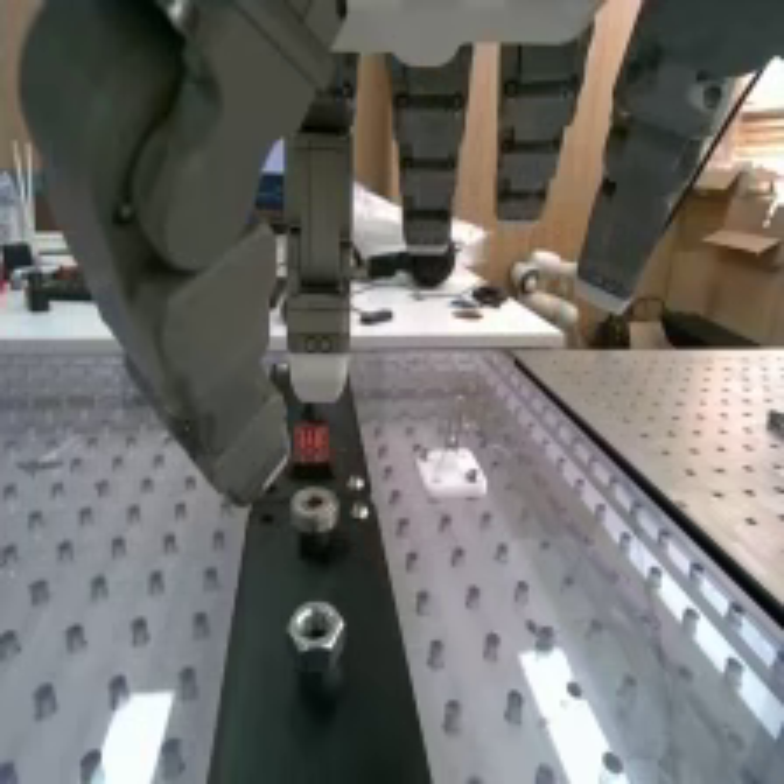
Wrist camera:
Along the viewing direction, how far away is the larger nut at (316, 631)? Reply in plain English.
Relative to the camera, the larger nut at (316, 631) sits at a depth of 18.4cm.

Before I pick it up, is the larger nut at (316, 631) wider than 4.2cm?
nope

